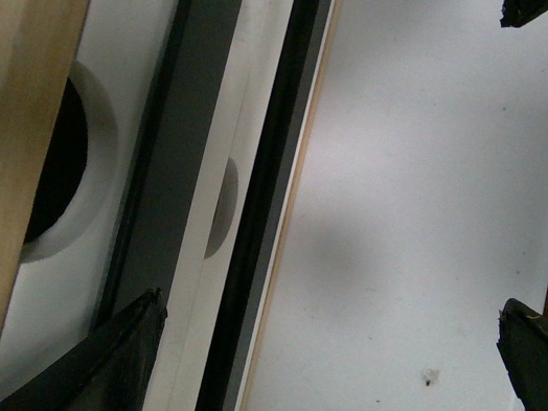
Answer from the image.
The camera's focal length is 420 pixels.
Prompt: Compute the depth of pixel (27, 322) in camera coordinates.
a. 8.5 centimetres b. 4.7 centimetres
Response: a

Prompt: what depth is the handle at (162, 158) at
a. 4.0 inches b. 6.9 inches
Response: a

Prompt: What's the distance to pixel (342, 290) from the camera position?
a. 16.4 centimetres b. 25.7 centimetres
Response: b

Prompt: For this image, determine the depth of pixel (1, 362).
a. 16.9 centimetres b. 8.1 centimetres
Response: b

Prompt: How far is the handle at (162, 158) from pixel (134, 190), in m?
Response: 0.010 metres.

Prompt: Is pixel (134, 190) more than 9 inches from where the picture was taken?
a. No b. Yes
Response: a

